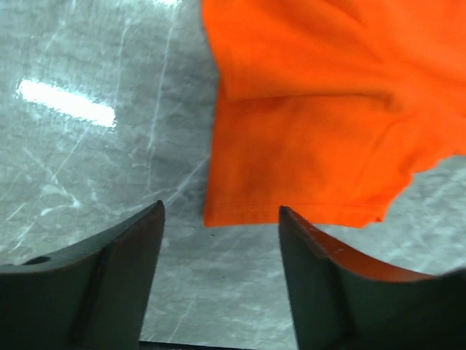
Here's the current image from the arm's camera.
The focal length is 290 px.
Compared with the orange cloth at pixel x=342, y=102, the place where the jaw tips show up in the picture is lower.
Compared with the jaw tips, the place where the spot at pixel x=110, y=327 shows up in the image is lower.
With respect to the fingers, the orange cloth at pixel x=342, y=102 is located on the right.
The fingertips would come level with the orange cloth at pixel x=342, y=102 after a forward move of 7.6 cm.
